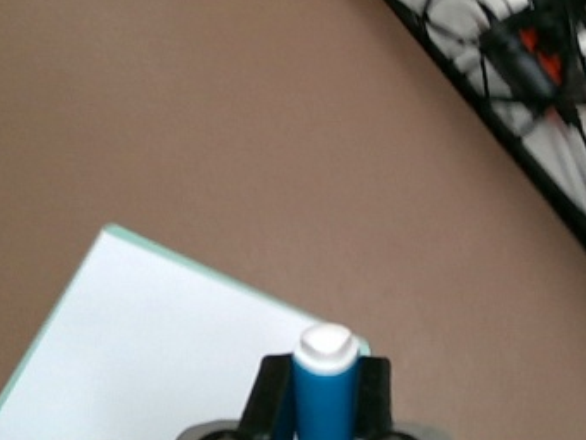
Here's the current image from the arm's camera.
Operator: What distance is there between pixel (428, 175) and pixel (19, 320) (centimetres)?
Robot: 32.1 centimetres
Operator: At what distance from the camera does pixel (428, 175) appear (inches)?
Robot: Maybe 20.5 inches.
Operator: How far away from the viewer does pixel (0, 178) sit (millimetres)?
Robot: Pixel (0, 178) sits about 548 millimetres away.
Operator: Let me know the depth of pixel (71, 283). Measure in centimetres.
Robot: The depth is 51.8 centimetres.
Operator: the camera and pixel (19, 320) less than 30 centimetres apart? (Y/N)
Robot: N
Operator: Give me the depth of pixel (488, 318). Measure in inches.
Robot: Looks like 19.1 inches.
